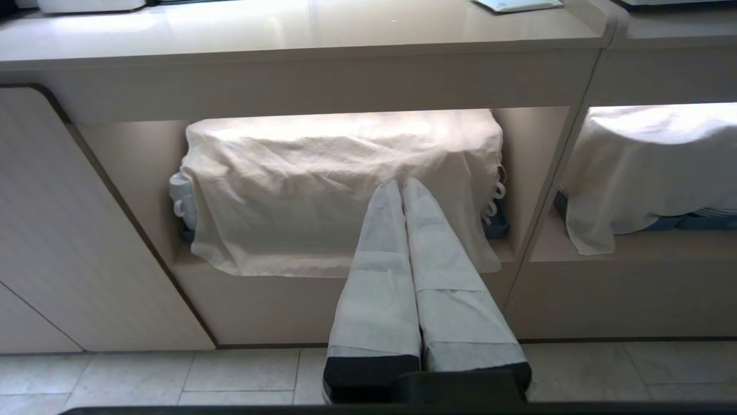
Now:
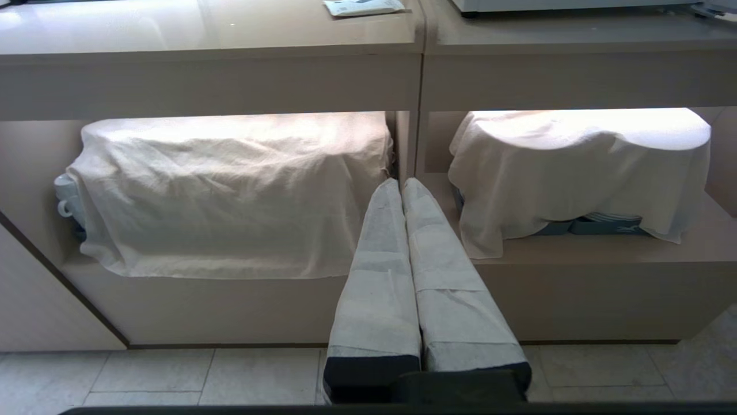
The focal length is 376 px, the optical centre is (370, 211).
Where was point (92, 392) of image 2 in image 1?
[184, 391]
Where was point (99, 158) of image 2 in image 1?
[207, 157]
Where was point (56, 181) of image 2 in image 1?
[171, 180]
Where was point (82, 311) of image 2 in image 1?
[182, 311]
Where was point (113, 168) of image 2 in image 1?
[224, 167]
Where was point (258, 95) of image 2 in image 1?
[428, 91]
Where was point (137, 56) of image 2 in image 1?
[320, 52]
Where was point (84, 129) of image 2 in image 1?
[188, 128]
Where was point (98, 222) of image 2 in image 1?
[208, 222]
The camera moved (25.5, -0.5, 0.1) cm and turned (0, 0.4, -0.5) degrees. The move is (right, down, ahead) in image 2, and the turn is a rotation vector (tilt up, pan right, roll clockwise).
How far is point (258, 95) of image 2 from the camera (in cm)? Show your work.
Match in image 1: (428, 91)
Lens distortion: small
With the camera's turn undone = (428, 91) rotated by (0, -0.4, 0.5) degrees = (426, 92)
Disparity in x = 426 − 258 = 168 px
Pixels from centre = 426 − 370 = 56 px
Depth = (focal length × move right − pixels from centre × move ahead) / disparity = (376 × 25.5 − 56 × 0.1) / 168 = (9588 − 5.6) / 168 = 9582.4 / 168 = 57.0 cm
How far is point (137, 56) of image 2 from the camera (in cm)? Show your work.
Match in image 1: (320, 52)
Lens distortion: small
With the camera's turn undone = (320, 52) rotated by (0, -0.4, 0.5) degrees = (319, 51)
Disparity in x = 319 − 137 = 182 px
Pixels from centre = 319 − 370 = -51 px
Depth = (focal length × move right − pixels from centre × move ahead) / disparity = (376 × 25.5 − (-51) × 0.1) / 182 = (9588 − (-5.1)) / 182 = 9593.1 / 182 = 52.7 cm
